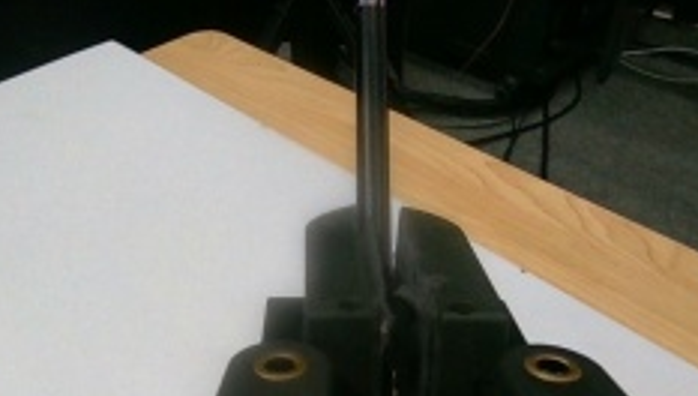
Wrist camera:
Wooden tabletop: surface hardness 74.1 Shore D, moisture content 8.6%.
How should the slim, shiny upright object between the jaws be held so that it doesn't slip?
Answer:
Grip it firmly but gently, keeping it upright.
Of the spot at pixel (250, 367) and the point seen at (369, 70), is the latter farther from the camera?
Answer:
yes
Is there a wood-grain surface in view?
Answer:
Yes, there is a wood-grain surface in view.
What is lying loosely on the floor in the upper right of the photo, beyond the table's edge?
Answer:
Some cables are lying there.
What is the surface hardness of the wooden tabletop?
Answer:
The wooden tabletop's surface hardness is 74.1 Shore D.
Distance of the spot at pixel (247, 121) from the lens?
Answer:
444 mm
